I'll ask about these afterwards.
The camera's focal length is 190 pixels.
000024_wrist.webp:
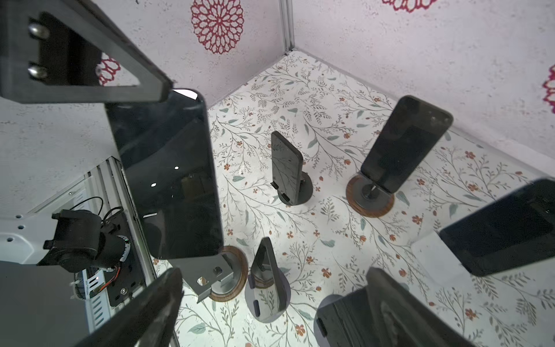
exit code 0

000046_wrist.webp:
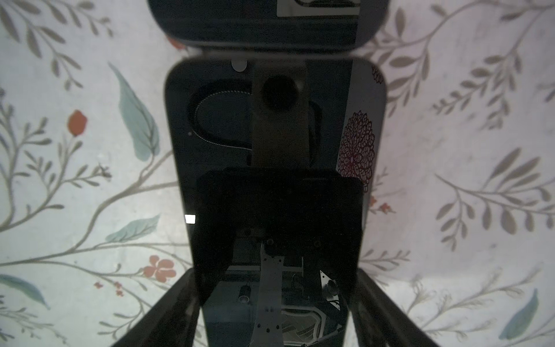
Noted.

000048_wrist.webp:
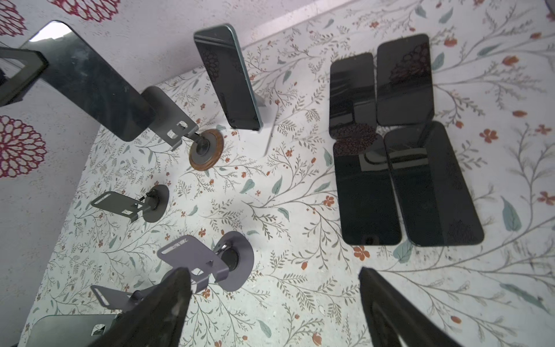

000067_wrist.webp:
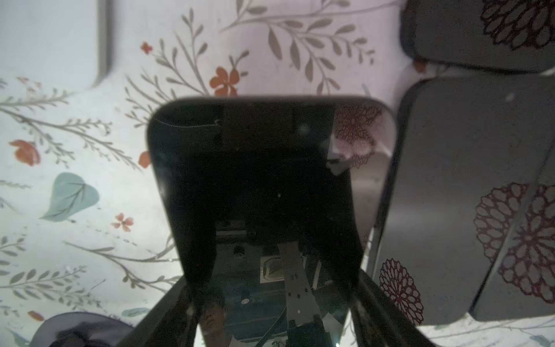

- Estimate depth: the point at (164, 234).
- 10.7 centimeters
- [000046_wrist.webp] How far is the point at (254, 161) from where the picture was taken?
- 7.4 centimeters
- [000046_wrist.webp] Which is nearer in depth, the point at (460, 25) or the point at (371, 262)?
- the point at (460, 25)
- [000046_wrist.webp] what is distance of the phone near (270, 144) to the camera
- 7.3 centimeters
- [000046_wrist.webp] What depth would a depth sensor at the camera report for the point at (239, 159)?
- 7.6 centimeters
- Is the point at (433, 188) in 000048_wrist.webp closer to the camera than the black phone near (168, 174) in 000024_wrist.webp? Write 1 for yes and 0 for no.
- 0
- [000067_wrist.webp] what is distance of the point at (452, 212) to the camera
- 10.2 centimeters
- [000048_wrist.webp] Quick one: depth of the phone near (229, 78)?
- 29.0 centimeters
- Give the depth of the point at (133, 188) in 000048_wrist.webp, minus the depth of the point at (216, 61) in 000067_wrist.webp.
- 42.4 centimeters
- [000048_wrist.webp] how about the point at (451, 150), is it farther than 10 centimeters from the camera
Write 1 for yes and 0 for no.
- 1
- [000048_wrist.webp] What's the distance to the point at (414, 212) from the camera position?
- 23.9 centimeters
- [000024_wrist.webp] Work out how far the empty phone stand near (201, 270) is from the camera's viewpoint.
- 31.7 centimeters
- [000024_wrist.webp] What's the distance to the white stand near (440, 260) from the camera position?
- 33.2 centimeters
